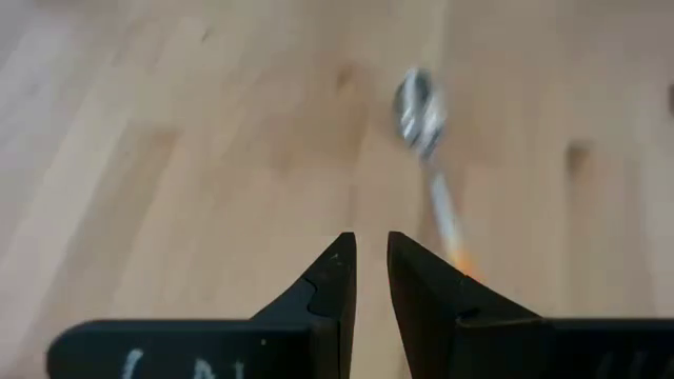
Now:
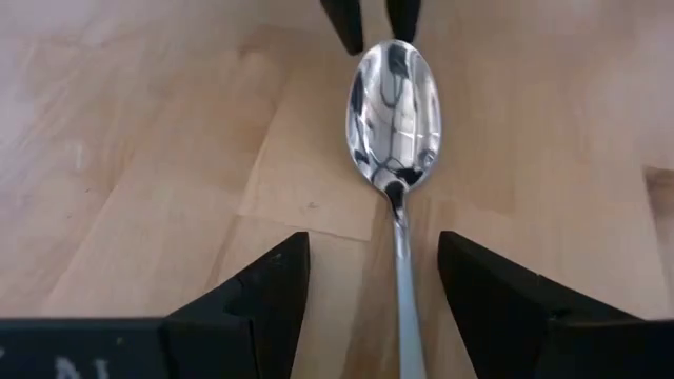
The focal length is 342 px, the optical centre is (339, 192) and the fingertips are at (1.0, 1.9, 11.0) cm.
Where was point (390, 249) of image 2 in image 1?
[426, 190]
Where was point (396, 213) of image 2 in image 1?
[428, 162]
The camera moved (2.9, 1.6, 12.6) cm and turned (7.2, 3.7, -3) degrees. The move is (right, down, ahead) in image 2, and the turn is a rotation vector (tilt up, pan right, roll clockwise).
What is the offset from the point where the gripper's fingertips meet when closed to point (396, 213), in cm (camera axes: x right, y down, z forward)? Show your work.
Same point in image 1: (428, 162)
Lens distortion: small
Corrected for the turn = (428, 162) rotated by (-7.2, -3.7, 3) degrees = (405, 209)
Disparity in x = 405 - 396 = 9 px, too small to triangulate
Estimated depth ≈ 10.3 cm
Right of the camera = (x - centre x) · depth / focal length = (396 - 339) · 10.3 / 342 = 1.7 cm
Down from the camera = (y - centre y) · depth / focal length = (213 - 192) · 10.3 / 342 = 0.6 cm
From the fingertips = (right, down, depth) - fingertips = (1.7, 0.6, 10.3) - (1.0, 1.9, 11.0) = (0.7, -1.3, -0.7) cm
If I closed now, would that point be between the fingertips? maybe
